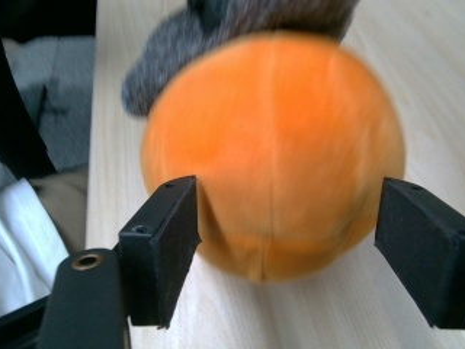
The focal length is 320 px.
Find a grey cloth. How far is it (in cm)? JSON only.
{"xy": [180, 39], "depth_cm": 16.4}
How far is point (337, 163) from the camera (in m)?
0.123
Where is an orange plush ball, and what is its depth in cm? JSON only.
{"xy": [273, 121], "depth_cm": 12.2}
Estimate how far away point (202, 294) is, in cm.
18.5
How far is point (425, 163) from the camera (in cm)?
22.7
